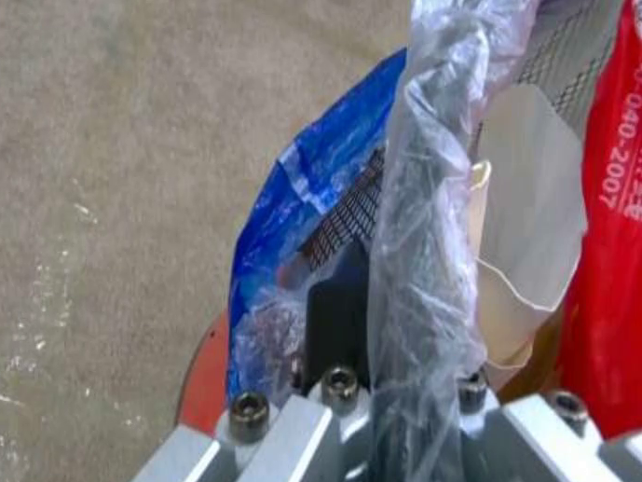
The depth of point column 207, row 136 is 636 millimeters.
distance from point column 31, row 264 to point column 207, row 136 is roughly 252 millimeters
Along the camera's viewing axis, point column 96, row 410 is 432 millimeters out.
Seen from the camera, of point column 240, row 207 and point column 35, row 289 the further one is point column 240, row 207.
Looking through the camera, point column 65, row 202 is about 516 millimeters away.
